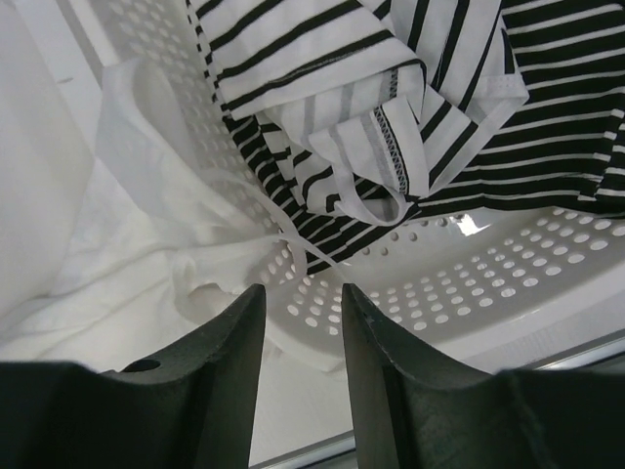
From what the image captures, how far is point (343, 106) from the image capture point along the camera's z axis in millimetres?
192

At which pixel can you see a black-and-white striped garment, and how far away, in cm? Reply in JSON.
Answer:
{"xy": [391, 79], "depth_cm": 18.2}

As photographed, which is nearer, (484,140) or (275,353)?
(484,140)

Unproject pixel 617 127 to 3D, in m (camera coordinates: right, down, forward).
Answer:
(0.142, -0.051, 0.176)

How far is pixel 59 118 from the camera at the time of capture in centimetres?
28.5

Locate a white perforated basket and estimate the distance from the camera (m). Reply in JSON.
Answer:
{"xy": [438, 283], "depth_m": 0.226}

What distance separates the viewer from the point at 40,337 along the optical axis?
1.016ft

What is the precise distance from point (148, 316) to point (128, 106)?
17.1cm

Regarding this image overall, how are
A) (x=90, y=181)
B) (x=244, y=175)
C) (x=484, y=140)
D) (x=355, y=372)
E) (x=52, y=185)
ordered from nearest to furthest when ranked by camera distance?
(x=355, y=372) → (x=484, y=140) → (x=244, y=175) → (x=90, y=181) → (x=52, y=185)

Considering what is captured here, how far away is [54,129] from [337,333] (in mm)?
262

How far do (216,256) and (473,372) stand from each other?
14.2 centimetres

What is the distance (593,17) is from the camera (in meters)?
0.17

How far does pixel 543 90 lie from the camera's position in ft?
0.62

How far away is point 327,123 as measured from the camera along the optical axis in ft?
0.65

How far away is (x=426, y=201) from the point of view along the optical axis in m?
0.23

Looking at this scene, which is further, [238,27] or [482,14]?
[238,27]

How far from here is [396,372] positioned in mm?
68

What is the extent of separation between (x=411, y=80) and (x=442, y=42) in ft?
0.07

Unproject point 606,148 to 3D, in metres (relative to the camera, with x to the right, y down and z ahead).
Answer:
(0.142, -0.043, 0.182)
